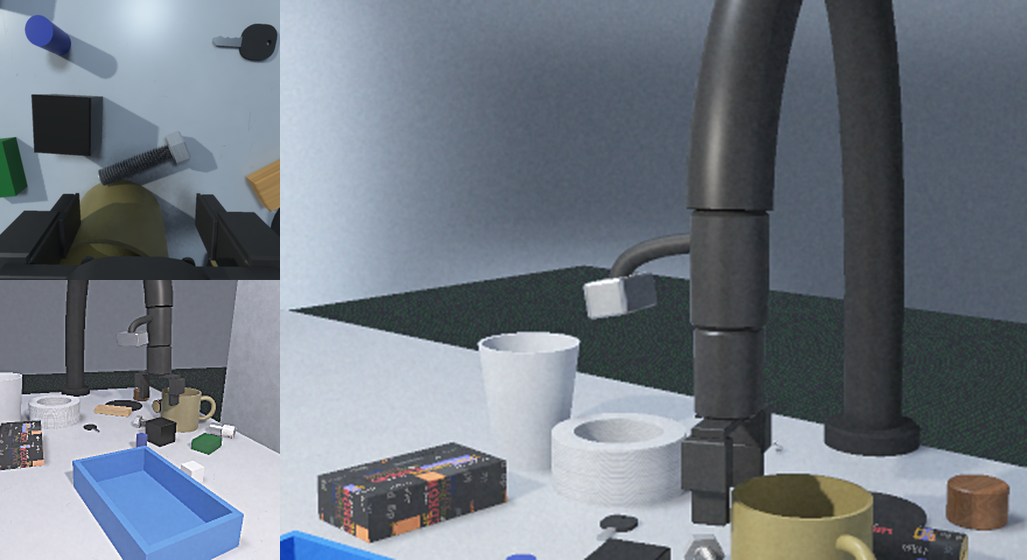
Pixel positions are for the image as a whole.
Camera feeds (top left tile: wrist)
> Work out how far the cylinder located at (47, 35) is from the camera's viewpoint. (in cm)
13.5 centimetres
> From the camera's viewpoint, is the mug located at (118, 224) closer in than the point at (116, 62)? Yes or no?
yes
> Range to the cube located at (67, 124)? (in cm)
14.1 centimetres
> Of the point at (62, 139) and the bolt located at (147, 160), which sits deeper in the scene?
the bolt located at (147, 160)
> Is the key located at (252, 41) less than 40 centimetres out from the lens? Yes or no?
yes
